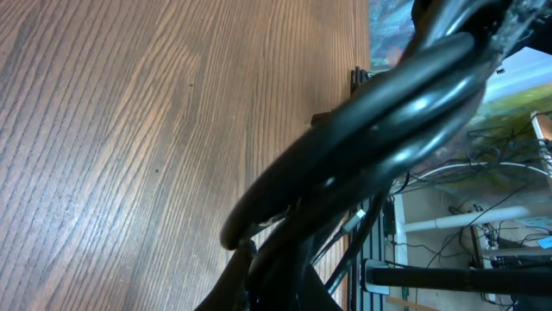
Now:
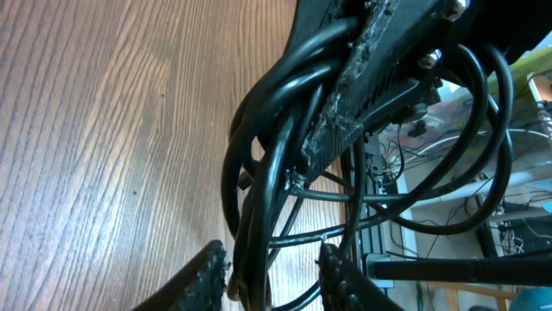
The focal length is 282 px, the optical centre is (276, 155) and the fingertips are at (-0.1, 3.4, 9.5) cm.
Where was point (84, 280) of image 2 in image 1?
[102, 244]
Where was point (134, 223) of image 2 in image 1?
[154, 199]
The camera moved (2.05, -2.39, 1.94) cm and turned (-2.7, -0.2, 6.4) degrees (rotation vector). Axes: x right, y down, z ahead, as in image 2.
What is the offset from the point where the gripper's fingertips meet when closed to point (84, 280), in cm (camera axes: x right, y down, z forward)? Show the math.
In image 1: (102, 244)
Lens distortion: small
Corrected for the turn = (102, 244) rotated by (2.7, 0.2, -6.4) degrees = (116, 248)
Shift in x = 116 - 84 = 32 px
Pixels from centre = 116 - 276 = -160 px
Depth = (focal length * move right - pixels from centre * move ahead) / shift = (282 * 2.05 - (-160) * 1.94) / 32 = (578.1 - (-310.4)) / 32 = 888.5 / 32 = 27.8 cm
Right of the camera ≈ -19.3 cm
Down from the camera ≈ 12.4 cm
From the fingertips = (right, down, depth) - fingertips = (-19.3, 12.4, 27.8) - (-0.1, 3.4, 9.5) = (-19.2, 9.0, 18.3) cm
Would closing now pinch that exact spot? no
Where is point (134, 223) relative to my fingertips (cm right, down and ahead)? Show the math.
In image 1: (154, 199)
Lens distortion: small
Corrected for the turn = (154, 199) rotated by (2.7, 0.2, -6.4) degrees = (161, 199)
Shift in x = 161 - 134 = 27 px
Pixels from centre = 161 - 276 = -115 px
Depth = (focal length * move right - pixels from centre * move ahead) / shift = (282 * 2.05 - (-115) * 1.94) / 27 = (578.1 - (-223.1)) / 27 = 801.2 / 27 = 29.7 cm
Right of the camera = (x - centre x) * depth / focal length = (134 - 276) * 29.7 / 282 = -15.0 cm
Down from the camera = (y - centre y) * depth / focal length = (223 - 155) * 29.7 / 282 = 7.2 cm
From the fingertips = (right, down, depth) - fingertips = (-15.0, 7.2, 29.7) - (-0.1, 3.4, 9.5) = (-14.9, 3.8, 20.2) cm
Would closing now pinch that exact spot? no
